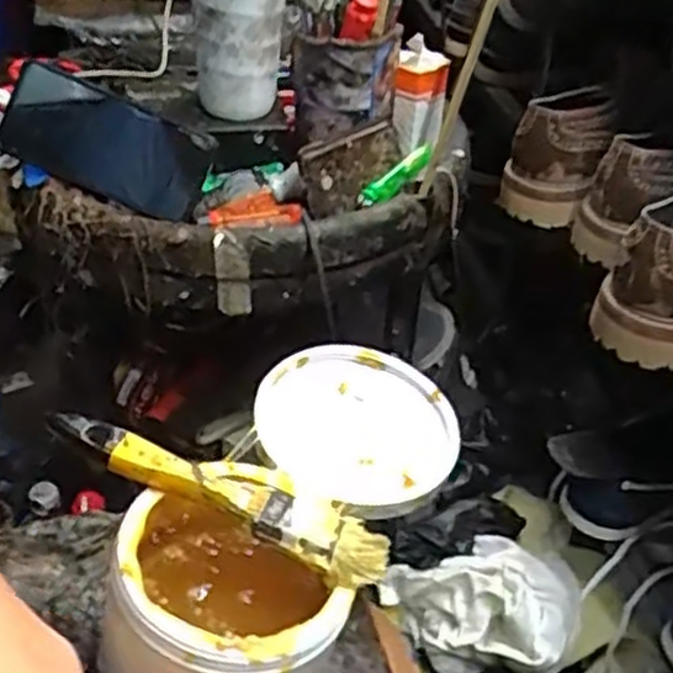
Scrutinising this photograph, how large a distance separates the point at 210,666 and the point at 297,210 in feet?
1.243

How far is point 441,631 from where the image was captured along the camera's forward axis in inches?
31.75

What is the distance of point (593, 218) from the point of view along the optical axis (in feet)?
2.272

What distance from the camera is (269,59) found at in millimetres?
674

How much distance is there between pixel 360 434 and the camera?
46.7 centimetres

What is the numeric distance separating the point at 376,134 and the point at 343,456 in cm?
32.2

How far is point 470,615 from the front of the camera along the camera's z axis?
78.2 cm

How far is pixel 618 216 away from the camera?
678 millimetres

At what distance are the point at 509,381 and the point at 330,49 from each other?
51.6 cm

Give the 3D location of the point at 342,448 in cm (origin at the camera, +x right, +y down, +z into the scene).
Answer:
(0.3, 5.8, 45.7)

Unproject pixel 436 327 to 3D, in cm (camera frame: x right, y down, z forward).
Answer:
(10.4, -1.0, 90.0)

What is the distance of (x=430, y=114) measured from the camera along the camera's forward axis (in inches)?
27.84

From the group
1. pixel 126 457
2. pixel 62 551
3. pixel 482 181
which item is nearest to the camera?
pixel 126 457

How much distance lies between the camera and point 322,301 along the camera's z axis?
663 mm

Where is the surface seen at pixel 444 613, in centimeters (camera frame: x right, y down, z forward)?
(9.8, 25.3, 80.4)

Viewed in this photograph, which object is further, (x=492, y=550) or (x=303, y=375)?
(x=492, y=550)

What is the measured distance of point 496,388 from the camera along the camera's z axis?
1.053m

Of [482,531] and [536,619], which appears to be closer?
[536,619]

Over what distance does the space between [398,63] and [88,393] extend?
0.426 meters

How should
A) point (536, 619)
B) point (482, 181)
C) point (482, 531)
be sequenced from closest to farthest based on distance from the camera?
1. point (536, 619)
2. point (482, 531)
3. point (482, 181)

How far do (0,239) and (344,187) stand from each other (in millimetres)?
290

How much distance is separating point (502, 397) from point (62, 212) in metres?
0.595

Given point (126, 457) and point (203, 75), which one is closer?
point (126, 457)
